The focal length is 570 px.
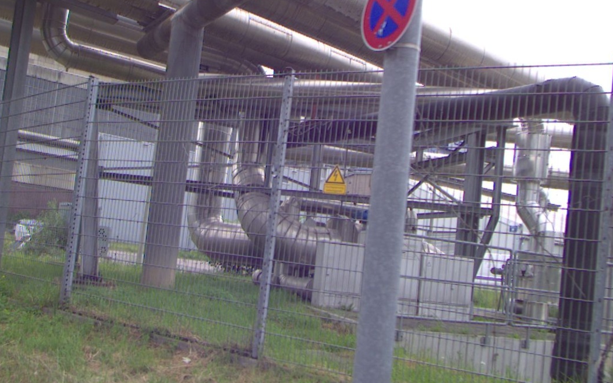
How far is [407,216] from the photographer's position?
9.66ft

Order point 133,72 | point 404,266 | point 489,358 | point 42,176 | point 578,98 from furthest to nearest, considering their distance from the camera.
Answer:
point 133,72
point 489,358
point 42,176
point 578,98
point 404,266

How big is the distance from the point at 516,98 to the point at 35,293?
5.47 meters

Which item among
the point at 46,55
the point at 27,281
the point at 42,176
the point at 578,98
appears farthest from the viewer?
the point at 46,55

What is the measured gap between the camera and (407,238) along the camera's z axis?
9.45ft

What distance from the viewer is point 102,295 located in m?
6.99

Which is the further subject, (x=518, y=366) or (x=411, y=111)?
(x=518, y=366)

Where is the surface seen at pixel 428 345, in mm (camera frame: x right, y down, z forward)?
(1651, 2022, 7899)

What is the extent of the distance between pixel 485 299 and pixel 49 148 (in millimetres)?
16646

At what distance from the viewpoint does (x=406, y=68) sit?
2.93 metres

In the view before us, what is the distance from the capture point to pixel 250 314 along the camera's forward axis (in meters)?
7.36

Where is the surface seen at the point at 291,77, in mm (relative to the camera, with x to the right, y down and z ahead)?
(-136, -969, 5160)

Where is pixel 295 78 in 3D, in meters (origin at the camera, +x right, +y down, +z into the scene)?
(-0.10, -0.96, 5.15)

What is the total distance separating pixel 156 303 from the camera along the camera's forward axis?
22.2 feet

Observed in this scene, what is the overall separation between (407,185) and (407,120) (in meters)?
0.31

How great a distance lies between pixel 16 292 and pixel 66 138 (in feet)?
6.45

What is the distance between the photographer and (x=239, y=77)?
5388 mm

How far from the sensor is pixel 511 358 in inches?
337

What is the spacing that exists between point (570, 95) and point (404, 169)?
6.64 feet

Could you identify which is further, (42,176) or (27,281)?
(27,281)

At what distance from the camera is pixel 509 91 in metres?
4.48

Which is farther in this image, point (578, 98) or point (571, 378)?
point (571, 378)

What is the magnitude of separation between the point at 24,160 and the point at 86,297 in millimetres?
2056
